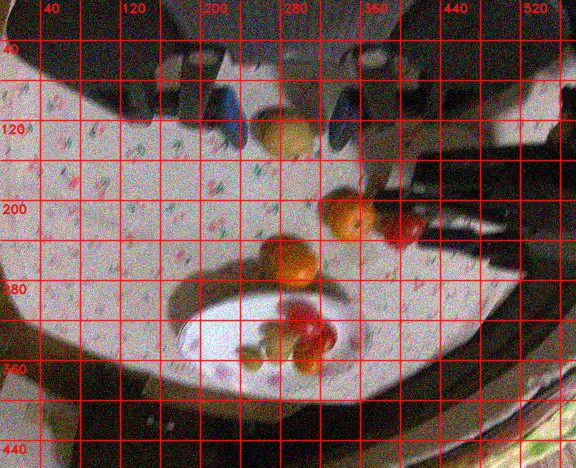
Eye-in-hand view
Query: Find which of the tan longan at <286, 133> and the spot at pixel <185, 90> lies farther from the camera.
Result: tan longan at <286, 133>
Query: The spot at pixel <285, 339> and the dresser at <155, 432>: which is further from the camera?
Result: dresser at <155, 432>
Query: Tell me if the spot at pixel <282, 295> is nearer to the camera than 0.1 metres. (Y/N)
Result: N
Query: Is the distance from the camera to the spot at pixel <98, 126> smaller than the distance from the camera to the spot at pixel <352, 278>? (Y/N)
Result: Y
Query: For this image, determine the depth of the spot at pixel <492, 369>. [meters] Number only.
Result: 0.301
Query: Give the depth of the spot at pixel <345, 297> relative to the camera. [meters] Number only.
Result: 0.267
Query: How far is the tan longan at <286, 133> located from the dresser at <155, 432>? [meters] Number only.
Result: 1.045
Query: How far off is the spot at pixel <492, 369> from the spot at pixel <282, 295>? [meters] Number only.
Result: 0.346
